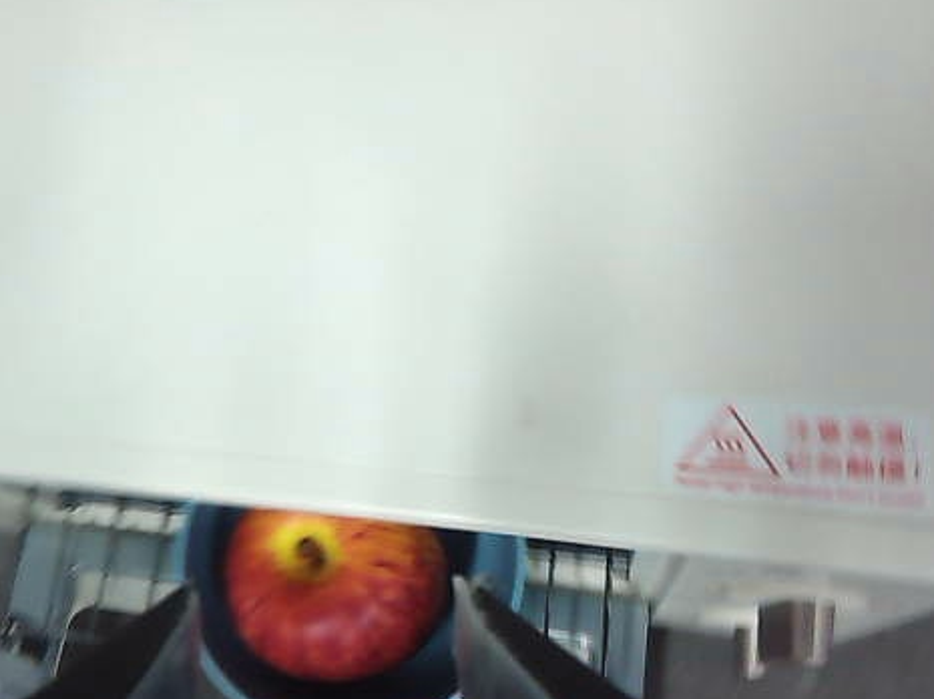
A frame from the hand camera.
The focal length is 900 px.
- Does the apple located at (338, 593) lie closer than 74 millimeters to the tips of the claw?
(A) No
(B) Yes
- (A) No
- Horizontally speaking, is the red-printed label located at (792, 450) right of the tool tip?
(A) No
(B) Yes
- (B) Yes
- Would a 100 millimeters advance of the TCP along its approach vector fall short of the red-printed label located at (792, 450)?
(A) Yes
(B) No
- (B) No
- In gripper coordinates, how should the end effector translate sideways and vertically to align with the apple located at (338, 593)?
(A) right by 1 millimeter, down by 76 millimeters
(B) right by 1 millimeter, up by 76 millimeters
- (A) right by 1 millimeter, down by 76 millimeters
